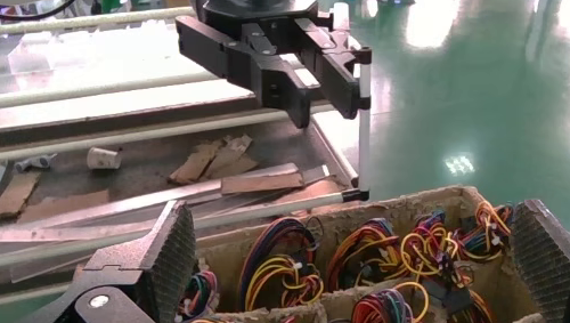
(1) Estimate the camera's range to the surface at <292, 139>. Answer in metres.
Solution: 1.681 m.
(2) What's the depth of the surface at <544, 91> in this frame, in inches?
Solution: 105.7 in.
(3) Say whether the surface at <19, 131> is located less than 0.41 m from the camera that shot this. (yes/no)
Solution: No.
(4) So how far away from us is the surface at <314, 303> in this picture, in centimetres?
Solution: 41.6 cm.
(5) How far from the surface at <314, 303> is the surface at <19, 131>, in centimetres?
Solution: 81.6 cm.
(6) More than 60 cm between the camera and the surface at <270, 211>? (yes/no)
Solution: Yes.
